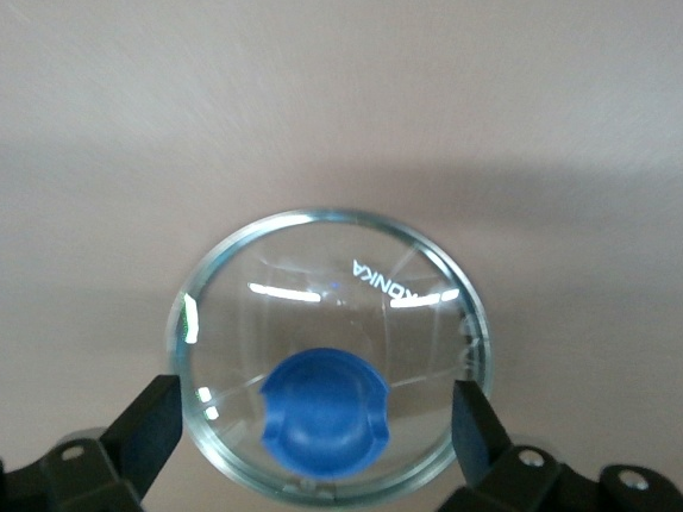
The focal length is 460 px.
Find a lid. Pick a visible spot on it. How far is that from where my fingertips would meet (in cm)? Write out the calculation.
Where the fingertips would meet: at (317, 405), depth ≈ 16.4 cm
Lid: at (325, 330), depth ≈ 24.8 cm
Ahead = object depth - fingertip depth = 24.8 - 16.4 = 8.4 cm
Right of the fingertips ≈ -0.1 cm
Down from the fingertips ≈ -0.9 cm
Total distance = √(ahead² + right² + down²) = √(8.4² + (-0.1)² + (-0.9)²) = 8.4 cm
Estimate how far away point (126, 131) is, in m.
0.231
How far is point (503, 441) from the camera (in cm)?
11.6
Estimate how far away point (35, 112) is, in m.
0.230
